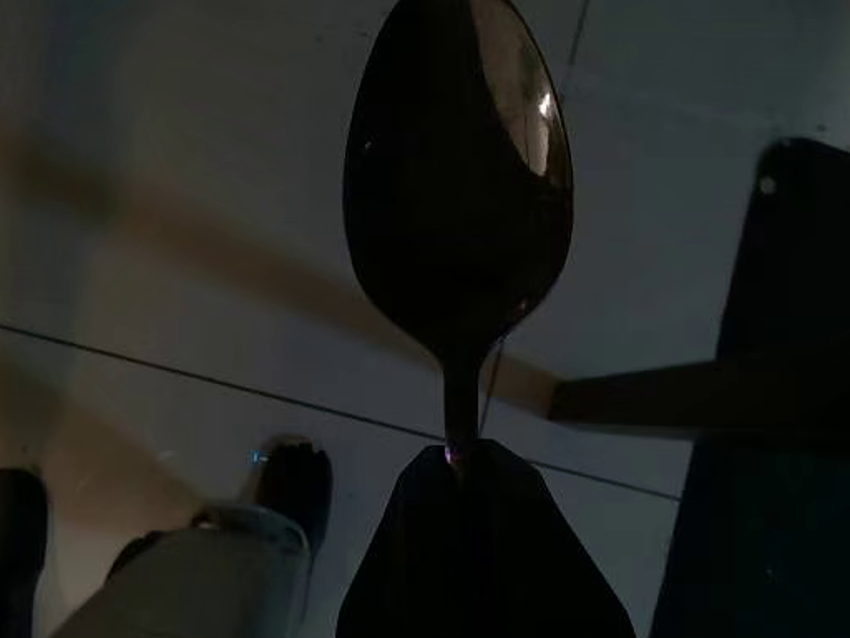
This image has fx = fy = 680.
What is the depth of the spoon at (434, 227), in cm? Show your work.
True size ≈ 3.8 cm
Endpoints: (346, 227), (571, 227)
Apparent size = 571 − 346 = 225 px
Distance = focal length × true size ÷ apparent size = 680 × 3.8 ÷ 225 = 11.5 cm
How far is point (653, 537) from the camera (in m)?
0.67
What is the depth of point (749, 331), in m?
0.68
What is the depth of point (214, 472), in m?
0.65
